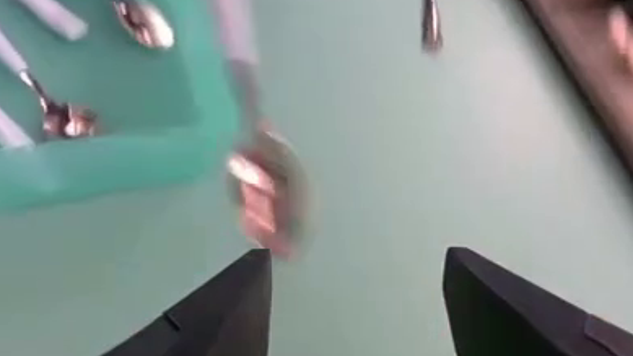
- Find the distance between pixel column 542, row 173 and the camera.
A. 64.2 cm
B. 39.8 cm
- B
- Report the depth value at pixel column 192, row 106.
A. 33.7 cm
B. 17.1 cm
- A
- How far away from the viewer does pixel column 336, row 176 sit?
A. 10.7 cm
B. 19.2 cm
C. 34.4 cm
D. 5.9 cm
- C
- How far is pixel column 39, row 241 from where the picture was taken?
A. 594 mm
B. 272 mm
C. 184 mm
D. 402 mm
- B
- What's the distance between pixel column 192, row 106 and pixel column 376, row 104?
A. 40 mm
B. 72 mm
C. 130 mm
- C
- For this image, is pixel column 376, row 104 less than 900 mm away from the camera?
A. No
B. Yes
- B
